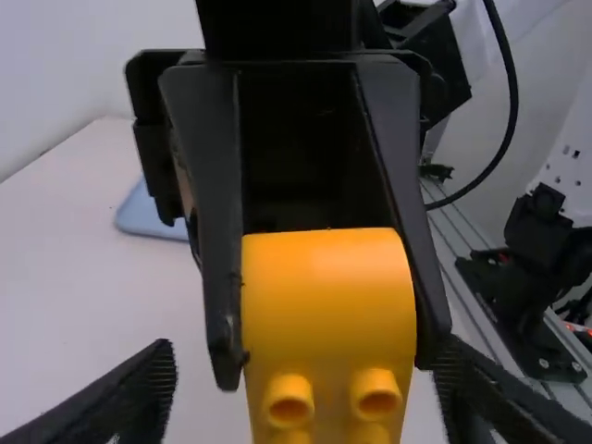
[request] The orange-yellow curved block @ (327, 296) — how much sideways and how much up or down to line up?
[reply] Move 0.4 cm right and 3.3 cm up.
